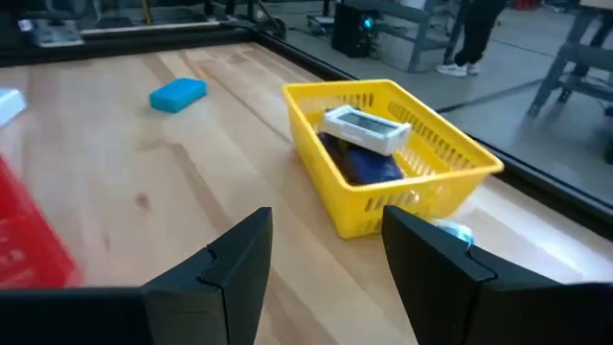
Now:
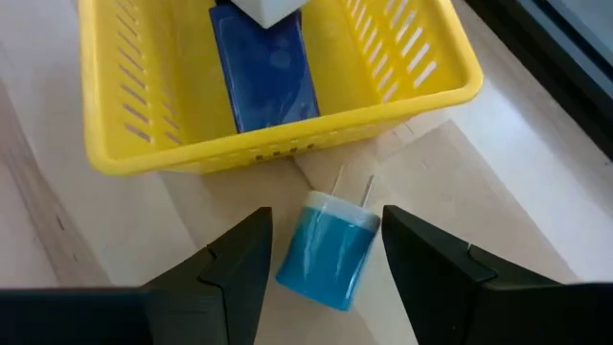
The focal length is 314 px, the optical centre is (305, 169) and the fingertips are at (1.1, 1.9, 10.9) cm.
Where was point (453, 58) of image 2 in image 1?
[479, 155]
